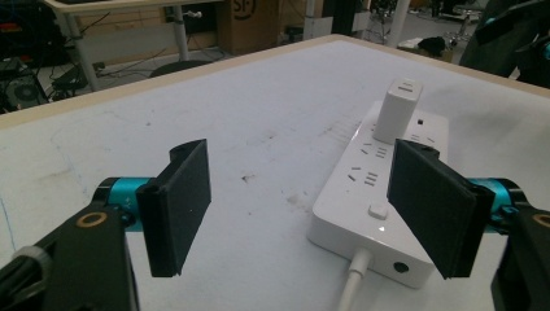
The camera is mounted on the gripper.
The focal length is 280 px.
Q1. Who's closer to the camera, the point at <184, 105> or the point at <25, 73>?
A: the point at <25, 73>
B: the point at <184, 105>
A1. B

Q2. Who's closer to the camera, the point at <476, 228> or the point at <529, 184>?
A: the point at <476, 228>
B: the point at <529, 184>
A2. A

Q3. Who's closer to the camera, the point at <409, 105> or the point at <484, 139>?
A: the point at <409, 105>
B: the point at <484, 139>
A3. A

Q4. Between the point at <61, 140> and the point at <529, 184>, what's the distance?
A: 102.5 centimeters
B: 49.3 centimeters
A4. B

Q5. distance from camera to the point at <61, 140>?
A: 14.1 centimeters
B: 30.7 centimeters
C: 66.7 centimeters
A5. B

